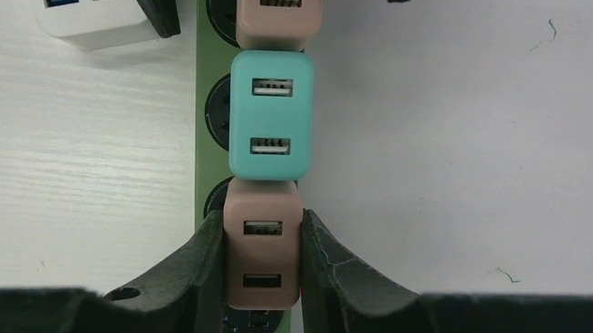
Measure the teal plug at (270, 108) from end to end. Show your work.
Actual span ≈ 3.8 cm
Opposite edges: (269, 180), (272, 51)
Span in pixels = √((272 - 269)² + (180 - 51)²) = 129 px
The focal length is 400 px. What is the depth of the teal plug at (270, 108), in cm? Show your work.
Distance = focal length × actual span / span in pixels = 400 × 3.8 / 129 = 11.8 cm
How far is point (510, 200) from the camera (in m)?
0.217
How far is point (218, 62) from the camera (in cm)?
15.0
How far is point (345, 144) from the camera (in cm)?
20.4
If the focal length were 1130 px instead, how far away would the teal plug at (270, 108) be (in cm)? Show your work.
Distance = focal length × actual span / span in pixels = 1130 × 3.8 / 129 = 33.3 cm
